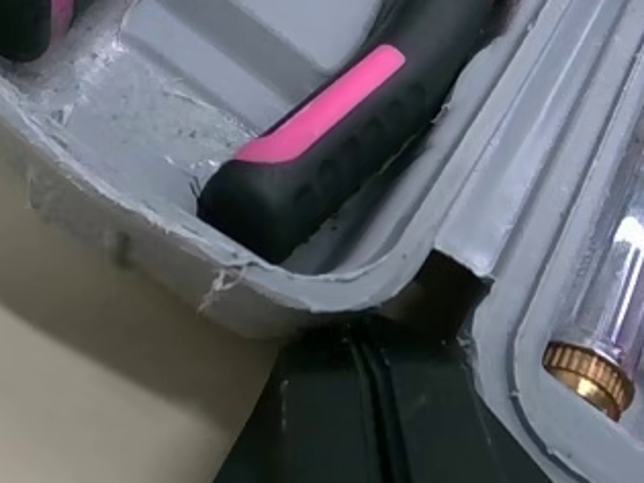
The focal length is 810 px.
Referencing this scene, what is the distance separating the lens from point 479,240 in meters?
0.085

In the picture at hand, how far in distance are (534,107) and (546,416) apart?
0.037m

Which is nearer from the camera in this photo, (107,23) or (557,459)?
(557,459)

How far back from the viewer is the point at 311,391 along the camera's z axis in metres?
0.070

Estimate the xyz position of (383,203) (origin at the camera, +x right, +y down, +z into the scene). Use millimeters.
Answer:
(7, -4, 90)

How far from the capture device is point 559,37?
0.353 ft

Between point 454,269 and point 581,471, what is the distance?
0.023 metres

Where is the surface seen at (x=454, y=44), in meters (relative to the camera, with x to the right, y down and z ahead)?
(0.016, -0.023, 0.098)

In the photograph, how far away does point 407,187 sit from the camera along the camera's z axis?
0.088 meters

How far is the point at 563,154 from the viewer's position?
0.312 ft

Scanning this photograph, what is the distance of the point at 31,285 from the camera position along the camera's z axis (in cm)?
9.2

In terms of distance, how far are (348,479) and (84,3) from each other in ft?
0.216

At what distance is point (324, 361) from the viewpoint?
0.075m

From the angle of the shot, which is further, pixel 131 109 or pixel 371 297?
pixel 131 109

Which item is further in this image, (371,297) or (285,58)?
(285,58)

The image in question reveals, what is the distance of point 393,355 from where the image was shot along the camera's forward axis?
7.5 centimetres

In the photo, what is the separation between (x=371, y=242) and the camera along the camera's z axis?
0.085 m

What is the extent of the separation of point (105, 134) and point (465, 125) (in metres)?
0.042

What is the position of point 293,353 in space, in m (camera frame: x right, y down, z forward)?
(-0.003, 0.011, 0.077)

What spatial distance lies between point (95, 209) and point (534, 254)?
0.047 m
